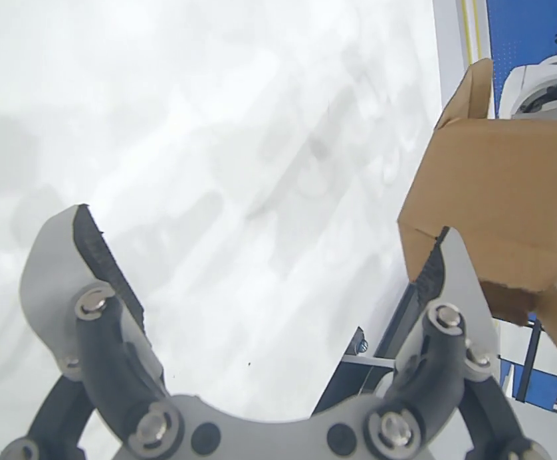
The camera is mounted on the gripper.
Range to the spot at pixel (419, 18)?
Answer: 45.5 centimeters.
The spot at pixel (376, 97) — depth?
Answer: 39.5 centimeters.
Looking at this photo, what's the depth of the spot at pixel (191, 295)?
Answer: 23.5 centimeters.
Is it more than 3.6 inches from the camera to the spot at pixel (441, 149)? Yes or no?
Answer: Yes.
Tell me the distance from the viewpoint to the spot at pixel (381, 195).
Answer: 45.5 centimeters.
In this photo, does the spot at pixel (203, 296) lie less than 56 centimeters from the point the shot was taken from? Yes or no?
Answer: Yes.
